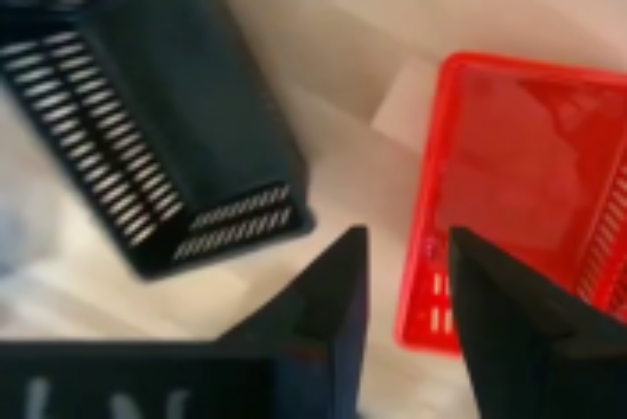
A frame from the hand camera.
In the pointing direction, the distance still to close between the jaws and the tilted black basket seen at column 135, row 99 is 6in.
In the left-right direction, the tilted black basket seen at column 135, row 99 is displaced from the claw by 5in to the left.
